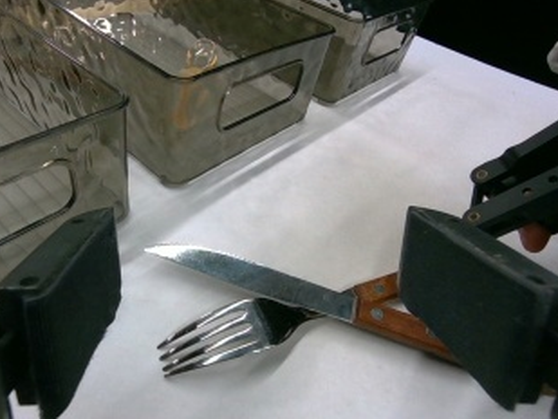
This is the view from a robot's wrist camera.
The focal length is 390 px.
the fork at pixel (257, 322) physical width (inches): 0.9
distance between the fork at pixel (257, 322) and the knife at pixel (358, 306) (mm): 52
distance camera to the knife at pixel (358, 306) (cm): 18.9
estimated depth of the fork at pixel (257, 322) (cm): 17.4
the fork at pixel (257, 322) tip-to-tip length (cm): 6.6
